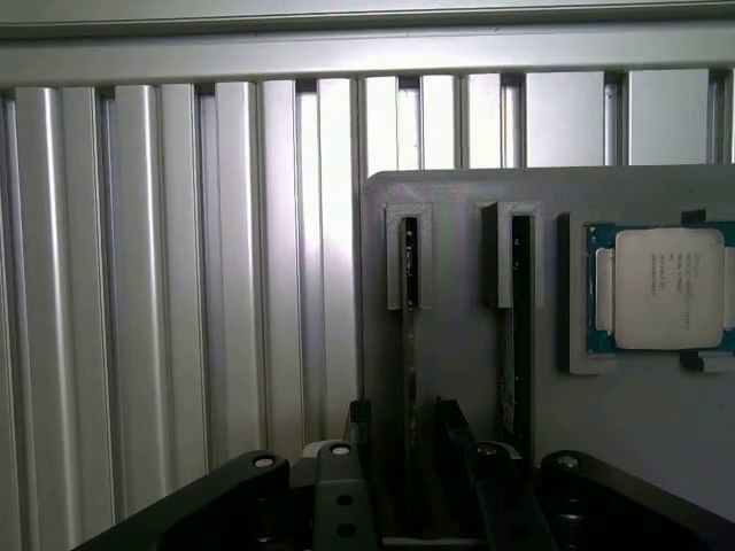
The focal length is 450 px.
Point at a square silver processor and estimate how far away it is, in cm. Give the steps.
Location: (670, 269)
Edge pixels: (669, 227), (669, 349)
Size in the image = 349 − 227 = 122 px
Real size ≈ 4.2 cm
Depth = focal length × real size / size in the image = 450 × 4.2 / 122 = 15.5 cm
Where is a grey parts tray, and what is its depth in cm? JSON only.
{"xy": [655, 418], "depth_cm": 17.0}
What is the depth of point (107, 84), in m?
0.17
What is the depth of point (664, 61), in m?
0.17
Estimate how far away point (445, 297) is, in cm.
16.9
